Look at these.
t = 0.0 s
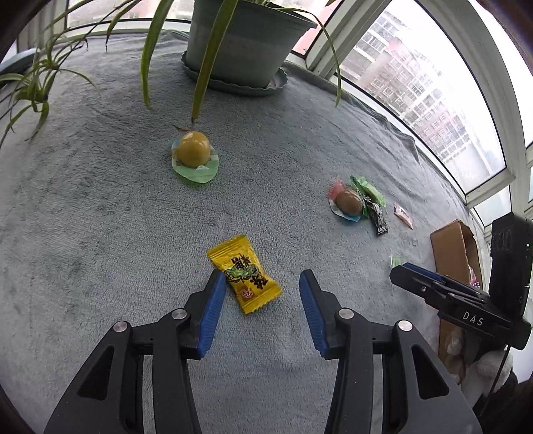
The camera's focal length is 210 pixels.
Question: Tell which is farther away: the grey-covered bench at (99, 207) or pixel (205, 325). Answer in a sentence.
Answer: In this photo, of the grey-covered bench at (99, 207) and pixel (205, 325), the more distant one is the grey-covered bench at (99, 207).

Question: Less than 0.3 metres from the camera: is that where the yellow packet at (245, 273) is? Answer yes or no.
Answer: yes

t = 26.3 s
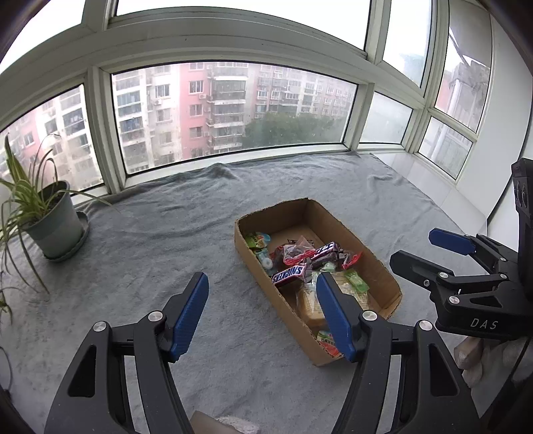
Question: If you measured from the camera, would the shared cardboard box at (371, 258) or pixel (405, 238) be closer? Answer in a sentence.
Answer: The nearer to the camera, of the shared cardboard box at (371, 258) and pixel (405, 238), is the shared cardboard box at (371, 258).

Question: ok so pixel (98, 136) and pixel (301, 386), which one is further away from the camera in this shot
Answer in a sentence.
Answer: Comparing pixel (98, 136) with pixel (301, 386), the object at greater depth is pixel (98, 136).

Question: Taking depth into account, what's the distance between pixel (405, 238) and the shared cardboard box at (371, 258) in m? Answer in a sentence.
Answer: The 3D distance between pixel (405, 238) and the shared cardboard box at (371, 258) comes to 0.23 metres.

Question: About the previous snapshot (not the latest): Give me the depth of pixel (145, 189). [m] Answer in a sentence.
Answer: The estimated depth of pixel (145, 189) from the camera is 0.13 metres.

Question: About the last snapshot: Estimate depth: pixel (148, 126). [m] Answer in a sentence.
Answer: From where the picture was taken, pixel (148, 126) is about 0.42 metres away.

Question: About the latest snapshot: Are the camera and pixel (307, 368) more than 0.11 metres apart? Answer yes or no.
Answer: yes

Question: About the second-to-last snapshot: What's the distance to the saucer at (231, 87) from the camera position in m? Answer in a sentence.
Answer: The distance from the camera to the saucer at (231, 87) is 0.19 metres.

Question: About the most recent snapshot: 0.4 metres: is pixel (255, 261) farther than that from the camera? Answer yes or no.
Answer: no

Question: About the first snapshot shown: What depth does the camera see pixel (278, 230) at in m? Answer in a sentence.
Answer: As far as I can tell, pixel (278, 230) is 0.16 metres from the camera.

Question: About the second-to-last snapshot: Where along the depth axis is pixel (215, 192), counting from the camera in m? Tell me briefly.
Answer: The distance from the camera to pixel (215, 192) is 0.15 metres.

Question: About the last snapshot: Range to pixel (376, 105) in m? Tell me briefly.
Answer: The range from the camera to pixel (376, 105) is 0.76 metres.

